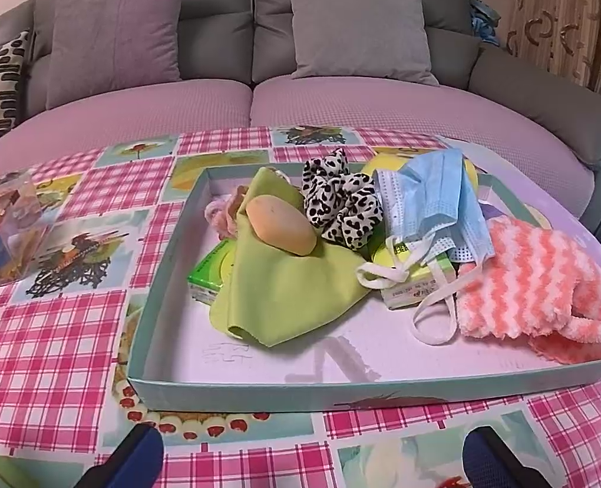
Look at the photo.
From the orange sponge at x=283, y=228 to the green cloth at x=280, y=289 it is 4 cm.
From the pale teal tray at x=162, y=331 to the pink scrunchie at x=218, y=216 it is 9 cm.
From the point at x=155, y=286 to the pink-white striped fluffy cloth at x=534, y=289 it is 23 cm.
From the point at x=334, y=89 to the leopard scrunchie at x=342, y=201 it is 63 cm.
